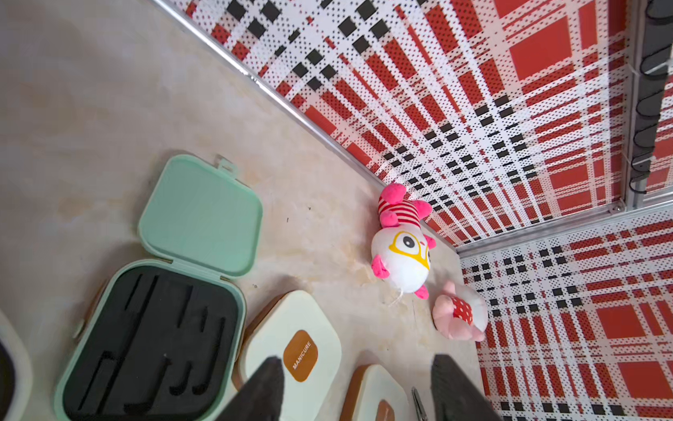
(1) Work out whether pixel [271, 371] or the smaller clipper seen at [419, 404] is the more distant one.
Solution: smaller clipper seen at [419, 404]
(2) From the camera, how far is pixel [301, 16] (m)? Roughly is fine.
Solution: 0.37
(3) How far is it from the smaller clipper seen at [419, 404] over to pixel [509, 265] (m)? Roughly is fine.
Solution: 0.56
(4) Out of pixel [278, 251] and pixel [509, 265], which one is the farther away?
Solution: pixel [509, 265]
